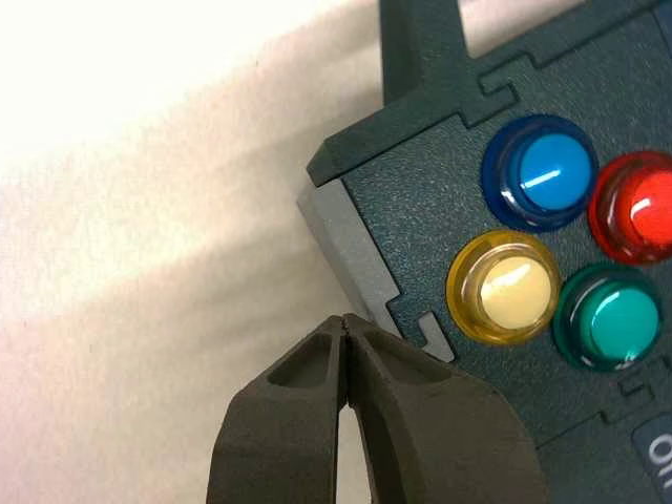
If you measured straight from point (308, 253) to point (124, 198) with a ruler, what would you get (centimetres)?
8.3
How far is it from point (307, 276) over to point (390, 392) (centimetres)?
12.3
How far would I have to move to get from point (181, 442) to point (13, 326) in a straight line (centimetres)?
9.1
How far into the scene is point (390, 392), counting from the camera (centimetres)?
8.7
Guess how far point (64, 266) is from the lens. Answer in centimetres.
19.1
Give the depth of point (13, 326) relative to the camera. Answer in centimetres.
19.1
So how far away from us is point (181, 442) in this picture (centimetres)?
20.6
How far off is point (307, 276) from whoever took this picture (centimetres)?
20.6
